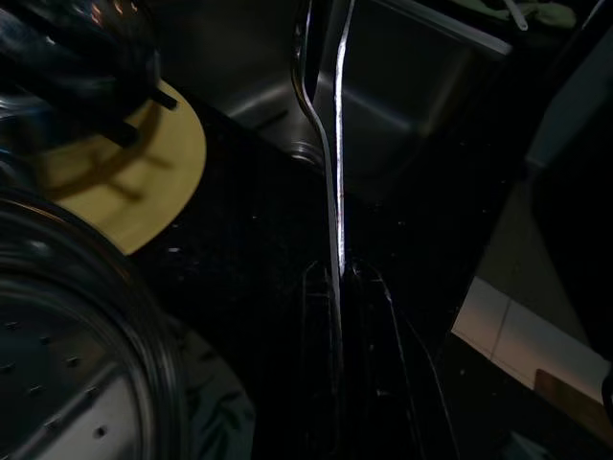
the spot at (234, 250) range from camera - 0.223 meters
farther target (the spot at (170, 186), the spot at (40, 215)) - The spot at (170, 186)
deeper of the spot at (403, 318) and the spot at (196, 227) - The spot at (196, 227)
sensor-to-spot at (81, 166) distance - 0.209 meters
d(the spot at (145, 45), the spot at (196, 227)) - 0.107 meters
the spot at (145, 45) camera depth - 0.221 meters
